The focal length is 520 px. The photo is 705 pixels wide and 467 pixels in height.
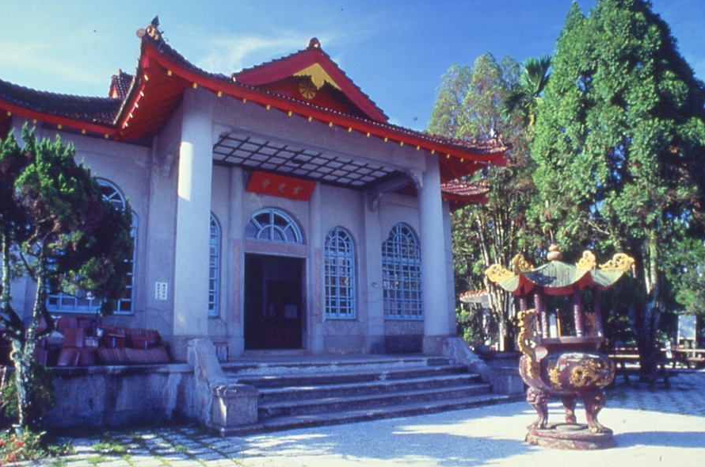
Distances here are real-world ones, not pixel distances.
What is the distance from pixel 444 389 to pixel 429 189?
14.9 feet

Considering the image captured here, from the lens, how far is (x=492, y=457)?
490 cm

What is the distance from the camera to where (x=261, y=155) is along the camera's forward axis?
10519 millimetres

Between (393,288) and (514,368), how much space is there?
4.56 m

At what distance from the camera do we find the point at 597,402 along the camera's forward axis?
5272 millimetres

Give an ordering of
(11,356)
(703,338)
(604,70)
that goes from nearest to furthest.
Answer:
(11,356) < (604,70) < (703,338)

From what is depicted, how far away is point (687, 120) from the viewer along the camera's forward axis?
1016 centimetres

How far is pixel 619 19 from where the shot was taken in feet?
35.3

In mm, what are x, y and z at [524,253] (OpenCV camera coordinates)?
(4878, 560, 14787)

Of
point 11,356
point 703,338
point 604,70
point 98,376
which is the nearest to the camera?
point 11,356

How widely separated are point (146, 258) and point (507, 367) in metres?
6.68

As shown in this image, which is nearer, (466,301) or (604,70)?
(604,70)

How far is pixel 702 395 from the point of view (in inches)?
390

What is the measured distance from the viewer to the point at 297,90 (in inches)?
396

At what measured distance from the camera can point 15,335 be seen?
522 cm

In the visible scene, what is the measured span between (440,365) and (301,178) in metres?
5.10

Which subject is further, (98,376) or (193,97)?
(193,97)

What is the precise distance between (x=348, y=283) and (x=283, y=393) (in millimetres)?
5481

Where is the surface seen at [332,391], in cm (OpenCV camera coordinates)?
(-29, 225, 742)

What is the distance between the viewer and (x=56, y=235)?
5291mm

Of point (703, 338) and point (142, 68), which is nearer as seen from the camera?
point (142, 68)

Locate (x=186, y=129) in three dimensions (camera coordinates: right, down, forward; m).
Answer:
(-2.67, -1.67, 8.26)

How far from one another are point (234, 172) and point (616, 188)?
792 cm
